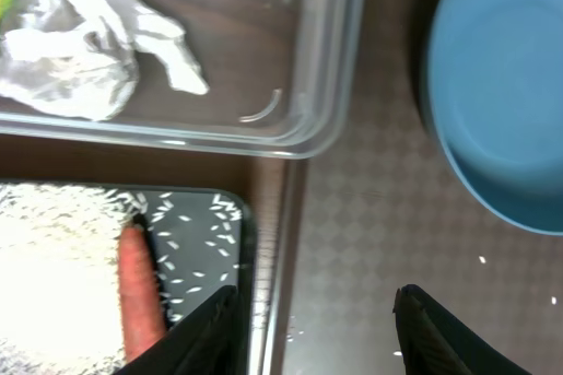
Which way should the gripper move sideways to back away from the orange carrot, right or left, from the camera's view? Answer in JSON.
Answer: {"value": "right"}
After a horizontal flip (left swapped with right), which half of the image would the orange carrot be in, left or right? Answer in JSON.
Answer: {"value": "right"}
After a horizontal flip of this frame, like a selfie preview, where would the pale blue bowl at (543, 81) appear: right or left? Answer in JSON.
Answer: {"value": "left"}
